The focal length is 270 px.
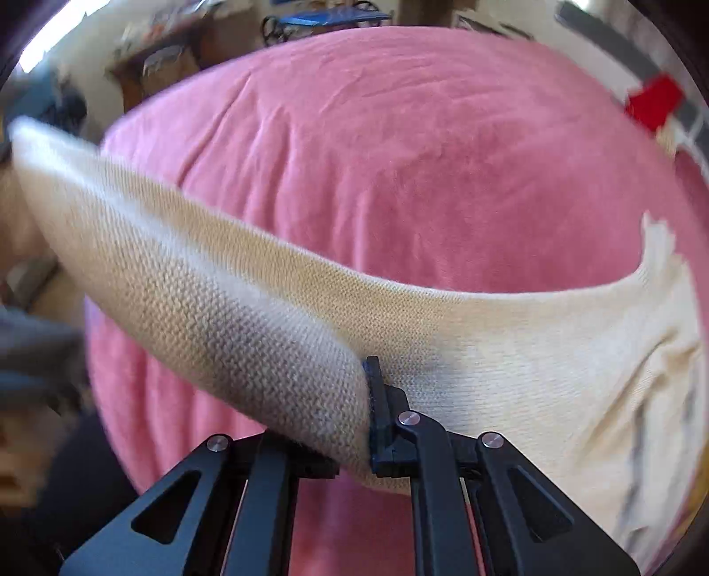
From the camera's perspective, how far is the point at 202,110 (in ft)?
0.80

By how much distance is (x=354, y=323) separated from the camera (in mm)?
133

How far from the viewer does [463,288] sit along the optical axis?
15.0 centimetres

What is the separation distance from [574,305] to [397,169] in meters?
0.15

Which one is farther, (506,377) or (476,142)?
(476,142)

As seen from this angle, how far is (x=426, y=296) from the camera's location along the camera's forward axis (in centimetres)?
14.5

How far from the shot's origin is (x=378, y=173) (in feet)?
0.59

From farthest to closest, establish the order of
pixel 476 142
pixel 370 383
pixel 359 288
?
1. pixel 476 142
2. pixel 359 288
3. pixel 370 383

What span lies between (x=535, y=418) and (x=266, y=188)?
0.23m

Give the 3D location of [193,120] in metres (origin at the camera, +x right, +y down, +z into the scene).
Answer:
(-0.188, -0.210, 0.237)

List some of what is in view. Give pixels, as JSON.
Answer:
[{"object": "cream knit garment", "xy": [275, 309]}]

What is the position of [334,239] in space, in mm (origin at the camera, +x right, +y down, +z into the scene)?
(-9, -33, 161)

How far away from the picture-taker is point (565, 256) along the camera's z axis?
158 mm

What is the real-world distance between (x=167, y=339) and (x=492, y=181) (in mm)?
225

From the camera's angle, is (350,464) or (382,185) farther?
(382,185)

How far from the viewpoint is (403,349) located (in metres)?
0.13

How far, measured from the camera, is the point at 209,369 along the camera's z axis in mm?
69
